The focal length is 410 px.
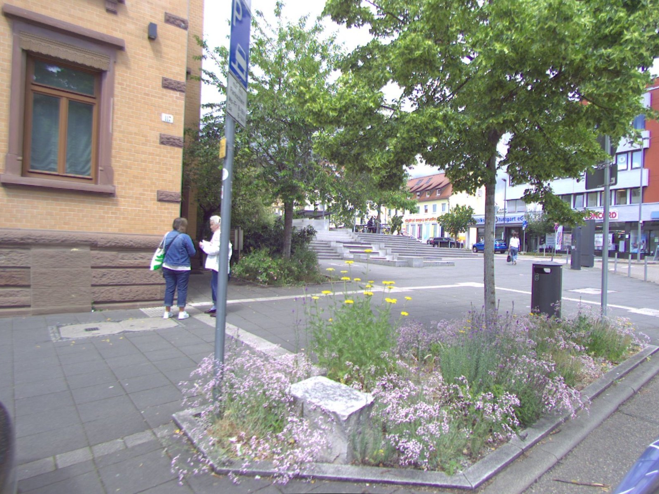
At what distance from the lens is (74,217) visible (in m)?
7.18

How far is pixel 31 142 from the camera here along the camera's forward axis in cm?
700

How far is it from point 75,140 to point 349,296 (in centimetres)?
615

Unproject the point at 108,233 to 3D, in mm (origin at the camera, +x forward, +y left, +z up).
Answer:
(7420, 3981, 232)

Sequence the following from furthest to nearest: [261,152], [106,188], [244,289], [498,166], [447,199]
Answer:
[447,199]
[261,152]
[244,289]
[106,188]
[498,166]

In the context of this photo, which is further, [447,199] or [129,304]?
[447,199]

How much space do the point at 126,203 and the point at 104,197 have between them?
370 mm

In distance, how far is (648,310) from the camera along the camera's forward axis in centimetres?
854

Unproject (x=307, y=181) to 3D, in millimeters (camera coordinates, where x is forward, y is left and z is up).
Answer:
(9951, 521, 1535)

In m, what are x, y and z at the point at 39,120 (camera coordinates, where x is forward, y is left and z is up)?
(7.12, 5.02, 2.10)

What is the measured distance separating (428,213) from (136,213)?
64.9 meters

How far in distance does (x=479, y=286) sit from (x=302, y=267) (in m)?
5.09

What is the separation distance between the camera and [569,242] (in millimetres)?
43311

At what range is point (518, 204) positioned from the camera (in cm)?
5215

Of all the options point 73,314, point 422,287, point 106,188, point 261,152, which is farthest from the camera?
point 261,152

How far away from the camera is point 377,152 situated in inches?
159

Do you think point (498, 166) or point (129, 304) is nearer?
point (498, 166)

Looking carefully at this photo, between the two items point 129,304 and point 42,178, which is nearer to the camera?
point 42,178

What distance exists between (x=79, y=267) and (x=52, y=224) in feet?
2.74

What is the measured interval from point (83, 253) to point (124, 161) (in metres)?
1.76

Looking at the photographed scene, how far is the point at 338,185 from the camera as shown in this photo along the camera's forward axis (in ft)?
35.1

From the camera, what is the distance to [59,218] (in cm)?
705

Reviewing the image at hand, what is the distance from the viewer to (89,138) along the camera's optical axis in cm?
763
